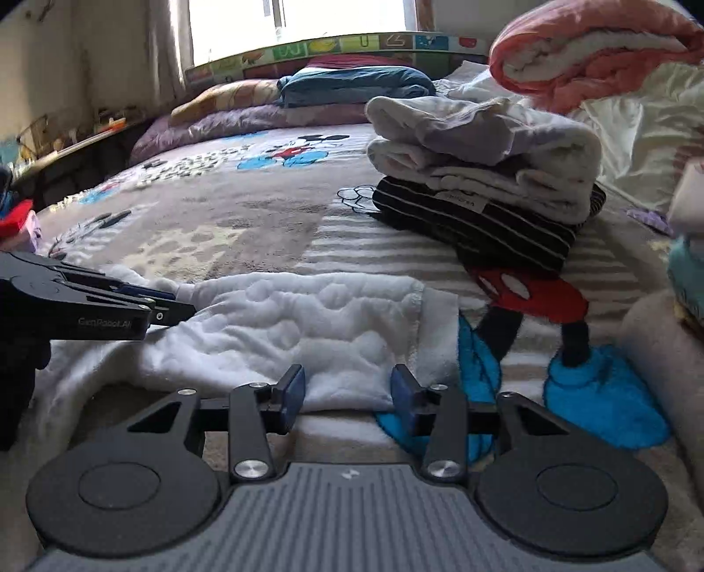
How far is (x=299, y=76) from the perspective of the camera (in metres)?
1.009

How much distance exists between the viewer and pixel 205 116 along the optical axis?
1.137m

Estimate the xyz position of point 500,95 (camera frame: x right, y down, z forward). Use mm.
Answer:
(475, -636, 806)

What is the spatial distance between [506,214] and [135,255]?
15.15 inches

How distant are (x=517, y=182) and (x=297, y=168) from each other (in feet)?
1.233

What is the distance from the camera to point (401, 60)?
120.8 centimetres

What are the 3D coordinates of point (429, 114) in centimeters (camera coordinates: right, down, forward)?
(7.2, -16.5, 25.5)

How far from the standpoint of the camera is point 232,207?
394mm

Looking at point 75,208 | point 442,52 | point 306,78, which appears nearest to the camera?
point 75,208

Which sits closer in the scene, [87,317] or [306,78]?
[87,317]

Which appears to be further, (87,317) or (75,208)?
(75,208)

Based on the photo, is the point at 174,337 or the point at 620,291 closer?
the point at 174,337

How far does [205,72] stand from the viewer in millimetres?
1291

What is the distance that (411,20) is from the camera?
1.142m

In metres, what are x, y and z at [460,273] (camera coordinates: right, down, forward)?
(0.082, -0.018, 0.233)

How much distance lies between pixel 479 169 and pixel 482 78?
3.072 feet

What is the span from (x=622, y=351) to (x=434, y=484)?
17.4 centimetres

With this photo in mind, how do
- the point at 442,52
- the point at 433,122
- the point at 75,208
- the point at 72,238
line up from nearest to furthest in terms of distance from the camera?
the point at 433,122 → the point at 72,238 → the point at 75,208 → the point at 442,52

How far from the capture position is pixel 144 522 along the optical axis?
0.118 feet

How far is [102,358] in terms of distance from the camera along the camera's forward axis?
13.4 cm

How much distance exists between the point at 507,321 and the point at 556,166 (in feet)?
0.434

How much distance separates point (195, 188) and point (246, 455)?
55.4cm

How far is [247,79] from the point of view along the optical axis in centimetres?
131.8
